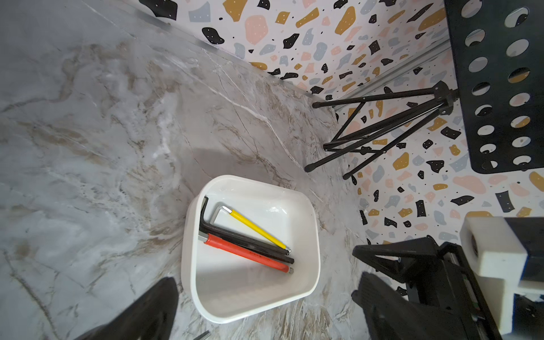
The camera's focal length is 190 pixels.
Own-frame vertical end effector shift toward the glossy white storage box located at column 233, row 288	down
the glossy white storage box L/R of the fingertips	left
fingertip approach distance the glossy white storage box (inches)	5.0
